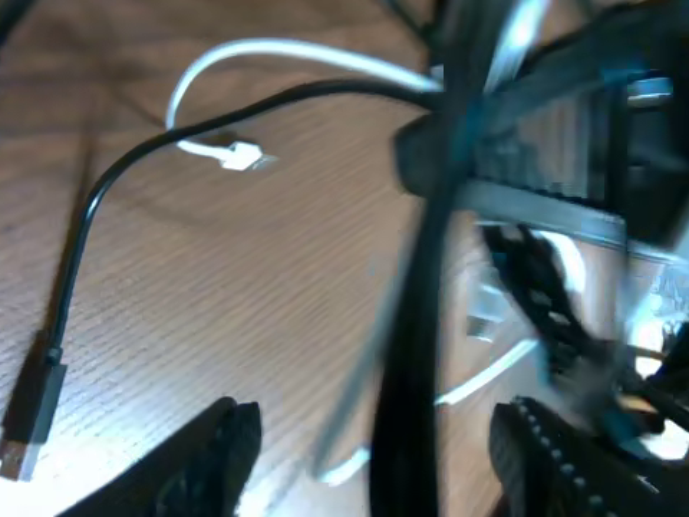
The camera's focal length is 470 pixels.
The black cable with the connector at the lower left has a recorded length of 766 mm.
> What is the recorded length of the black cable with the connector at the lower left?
766 mm
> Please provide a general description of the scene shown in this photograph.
The photograph shows a brown surface with several cables lying or hanging across it, some dark and some pale. Dark, blurred equipment occupies much of the right side, and dark gripper parts are visible along the bottom edge. Bright light reflects off the surface at the lower left.
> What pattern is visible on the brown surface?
A streaked, wood-like grain
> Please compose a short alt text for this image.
Black and white cables are seen over a brown, wood-like surface beside blurred dark equipment.
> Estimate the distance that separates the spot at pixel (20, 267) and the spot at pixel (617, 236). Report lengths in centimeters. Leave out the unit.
19.9
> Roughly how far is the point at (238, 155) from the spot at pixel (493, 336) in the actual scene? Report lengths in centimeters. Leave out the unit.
26.6
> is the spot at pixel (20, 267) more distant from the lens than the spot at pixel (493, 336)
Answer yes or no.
no
